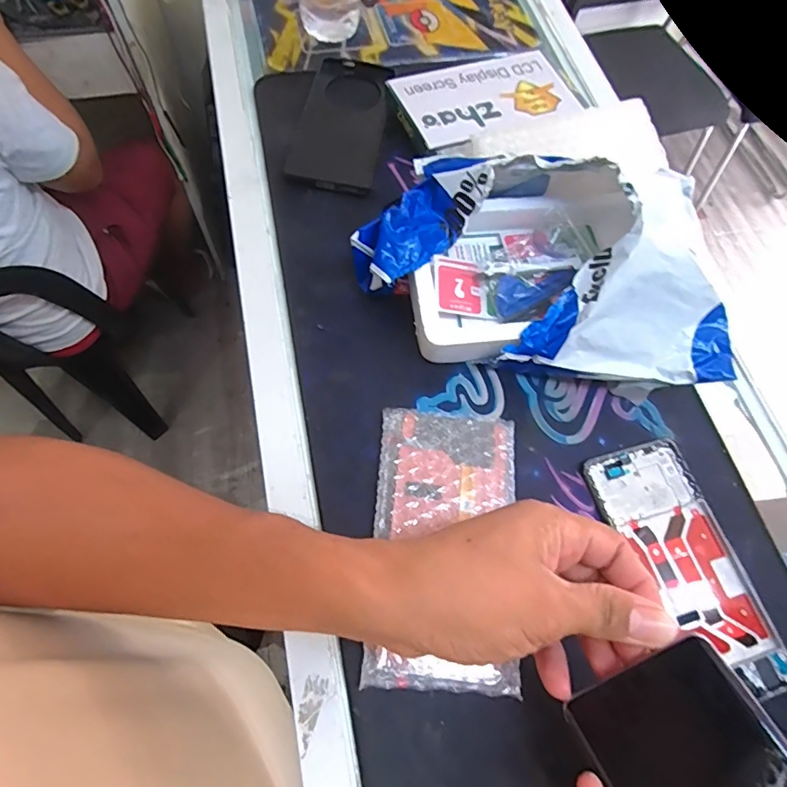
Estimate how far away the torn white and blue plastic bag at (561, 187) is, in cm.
34.7
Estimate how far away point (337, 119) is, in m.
0.459
